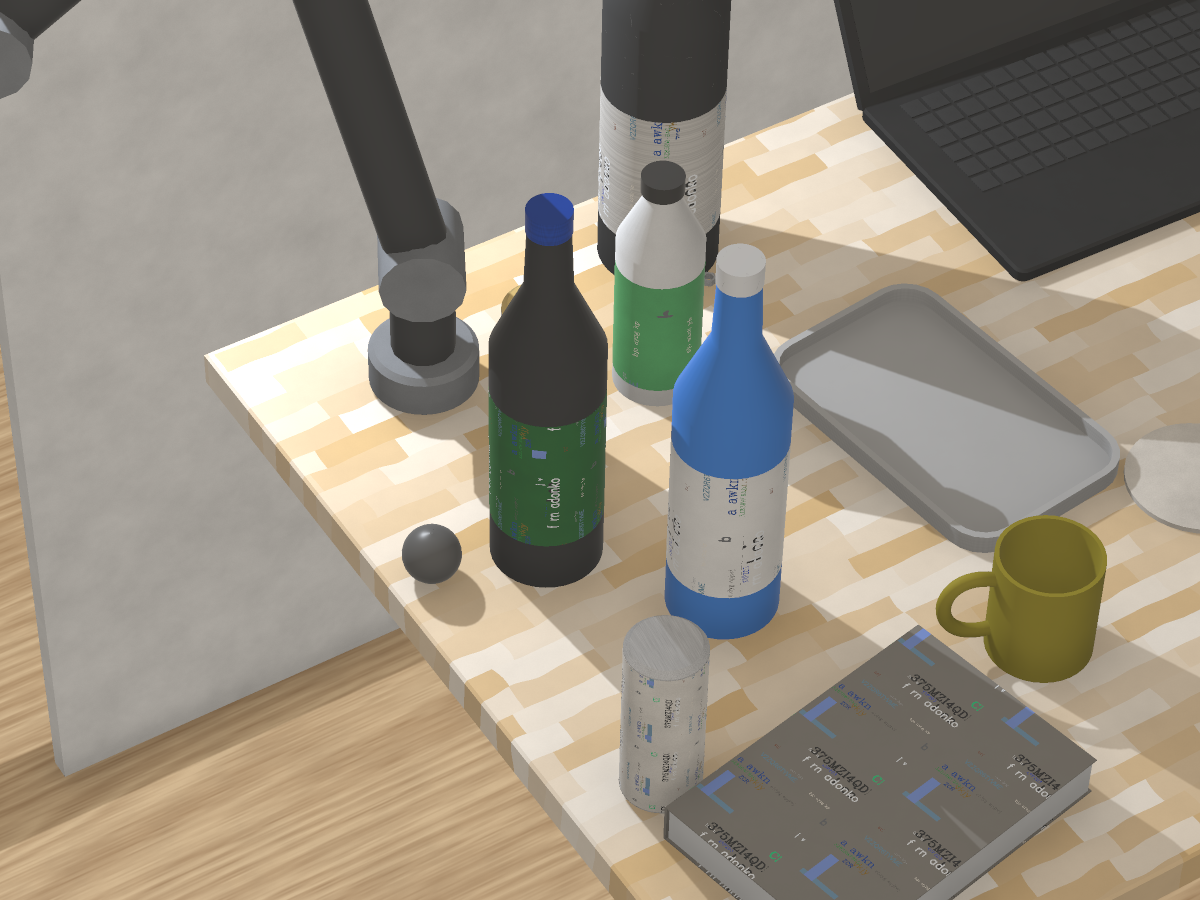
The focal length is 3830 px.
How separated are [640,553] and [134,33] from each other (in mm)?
668

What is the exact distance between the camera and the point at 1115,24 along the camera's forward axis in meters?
2.944

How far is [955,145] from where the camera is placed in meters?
2.839

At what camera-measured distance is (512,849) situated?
3.413 metres

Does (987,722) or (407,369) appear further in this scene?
(407,369)

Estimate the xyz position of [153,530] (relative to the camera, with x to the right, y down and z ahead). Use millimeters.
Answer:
(-387, 70, 3318)

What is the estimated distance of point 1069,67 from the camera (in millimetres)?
2905

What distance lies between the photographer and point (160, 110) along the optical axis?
3.009 m

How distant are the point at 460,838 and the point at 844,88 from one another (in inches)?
29.82

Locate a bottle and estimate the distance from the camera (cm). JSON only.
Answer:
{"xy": [729, 464], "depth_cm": 239.1}

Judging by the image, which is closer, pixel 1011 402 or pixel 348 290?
pixel 1011 402

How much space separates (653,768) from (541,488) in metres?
0.212

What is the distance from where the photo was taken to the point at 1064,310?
8.969ft

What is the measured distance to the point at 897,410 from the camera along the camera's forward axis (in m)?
2.655

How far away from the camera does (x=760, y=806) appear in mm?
2368

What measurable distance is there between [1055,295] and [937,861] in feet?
1.826

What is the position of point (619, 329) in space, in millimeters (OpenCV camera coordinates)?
(13, -83, 2628)

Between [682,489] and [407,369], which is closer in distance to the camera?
[682,489]
